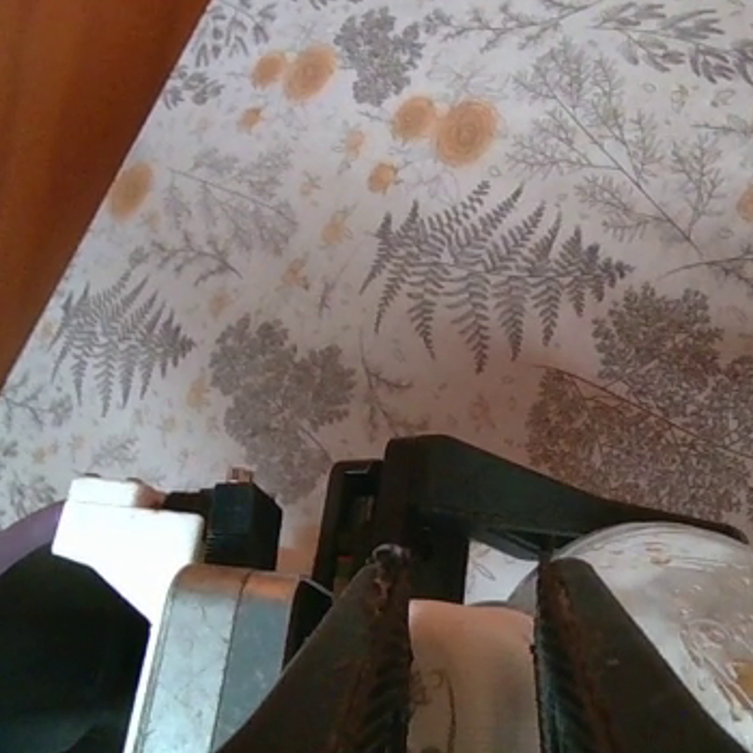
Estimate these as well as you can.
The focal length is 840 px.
### Looking through the gripper camera, what's the vertical distance between the gripper's aim line and the white cap seen at x=467, y=728? [m] Round it.
down 0.02m

### depth from camera for the white cap seen at x=467, y=728
[m] Round it.
0.10m

